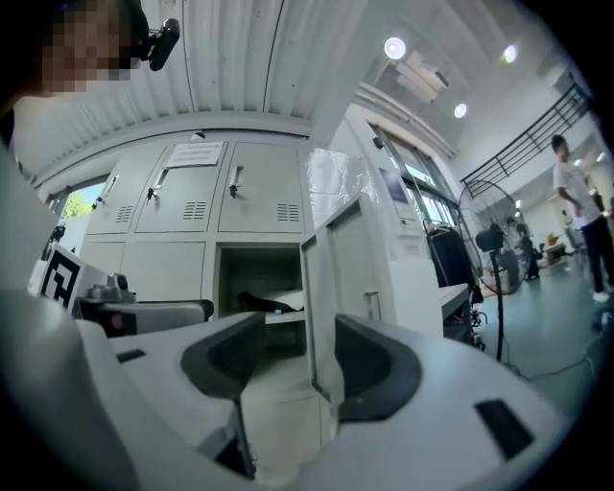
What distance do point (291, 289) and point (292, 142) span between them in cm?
133.9

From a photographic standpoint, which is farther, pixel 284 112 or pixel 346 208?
pixel 284 112

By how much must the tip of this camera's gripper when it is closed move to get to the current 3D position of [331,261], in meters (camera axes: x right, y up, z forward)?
(0.069, 0.021, 0.179)

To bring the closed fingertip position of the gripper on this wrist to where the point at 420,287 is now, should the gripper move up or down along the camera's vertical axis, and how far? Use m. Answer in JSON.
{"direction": "down", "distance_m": 0.100}

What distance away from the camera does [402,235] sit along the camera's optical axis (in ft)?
4.017

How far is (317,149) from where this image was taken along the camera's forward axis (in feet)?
2.364

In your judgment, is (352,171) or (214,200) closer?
(214,200)

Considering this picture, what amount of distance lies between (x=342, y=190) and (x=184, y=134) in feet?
5.107

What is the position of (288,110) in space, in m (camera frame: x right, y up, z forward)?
(-0.123, 1.380, 1.172)

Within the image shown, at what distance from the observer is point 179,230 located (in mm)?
348

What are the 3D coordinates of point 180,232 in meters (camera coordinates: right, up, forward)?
(-0.341, 0.036, 0.346)

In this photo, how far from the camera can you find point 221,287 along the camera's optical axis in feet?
1.305

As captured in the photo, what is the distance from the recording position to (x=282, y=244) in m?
0.425

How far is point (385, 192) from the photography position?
1.346m

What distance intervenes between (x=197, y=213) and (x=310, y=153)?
0.611 m

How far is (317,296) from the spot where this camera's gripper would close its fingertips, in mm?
260

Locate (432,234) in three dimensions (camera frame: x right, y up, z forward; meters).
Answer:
(1.483, 0.121, 1.304)

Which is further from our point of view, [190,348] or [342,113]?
[342,113]

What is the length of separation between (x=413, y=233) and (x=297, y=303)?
4.755ft

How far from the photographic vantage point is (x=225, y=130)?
3.648 feet

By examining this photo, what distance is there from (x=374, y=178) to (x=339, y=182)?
3.354 feet

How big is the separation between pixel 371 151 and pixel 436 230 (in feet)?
4.152

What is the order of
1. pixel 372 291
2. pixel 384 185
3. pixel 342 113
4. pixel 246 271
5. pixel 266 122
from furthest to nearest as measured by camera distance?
pixel 384 185
pixel 266 122
pixel 342 113
pixel 246 271
pixel 372 291

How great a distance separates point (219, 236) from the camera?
37.4cm

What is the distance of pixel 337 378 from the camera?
227 mm

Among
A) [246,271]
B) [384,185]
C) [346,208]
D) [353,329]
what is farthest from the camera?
[384,185]

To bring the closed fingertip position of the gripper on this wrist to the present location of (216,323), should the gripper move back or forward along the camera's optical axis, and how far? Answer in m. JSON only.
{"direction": "back", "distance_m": 0.039}
